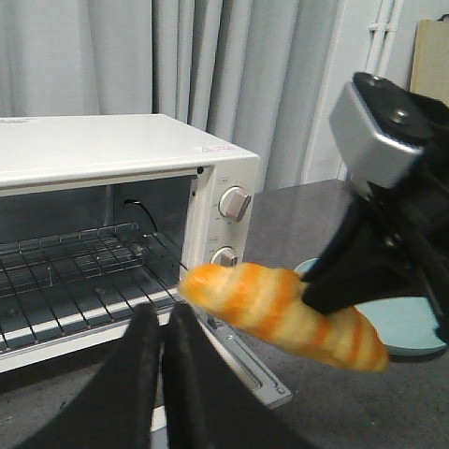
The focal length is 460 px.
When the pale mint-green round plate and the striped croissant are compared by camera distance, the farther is the pale mint-green round plate.
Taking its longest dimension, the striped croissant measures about 13.9 centimetres.
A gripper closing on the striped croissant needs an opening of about 4.6 centimetres.
